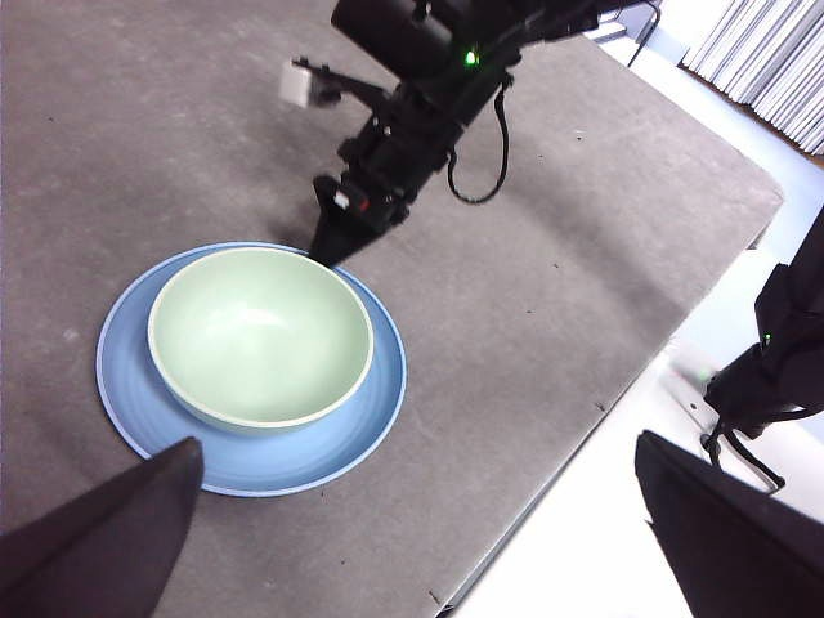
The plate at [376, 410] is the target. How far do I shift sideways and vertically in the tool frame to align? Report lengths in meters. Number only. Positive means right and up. -0.033, -0.140
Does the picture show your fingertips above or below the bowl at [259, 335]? below
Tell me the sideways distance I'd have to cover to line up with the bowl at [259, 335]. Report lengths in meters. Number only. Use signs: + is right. -0.120
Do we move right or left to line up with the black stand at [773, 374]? right
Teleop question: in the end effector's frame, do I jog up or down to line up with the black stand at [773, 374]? down
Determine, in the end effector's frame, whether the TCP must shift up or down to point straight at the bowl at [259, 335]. down
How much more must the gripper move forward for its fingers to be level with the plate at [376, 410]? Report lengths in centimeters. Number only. 25.7
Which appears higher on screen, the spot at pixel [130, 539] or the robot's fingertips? the robot's fingertips
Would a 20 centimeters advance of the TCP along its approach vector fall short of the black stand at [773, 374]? yes
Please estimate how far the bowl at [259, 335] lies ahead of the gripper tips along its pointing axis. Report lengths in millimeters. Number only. 289
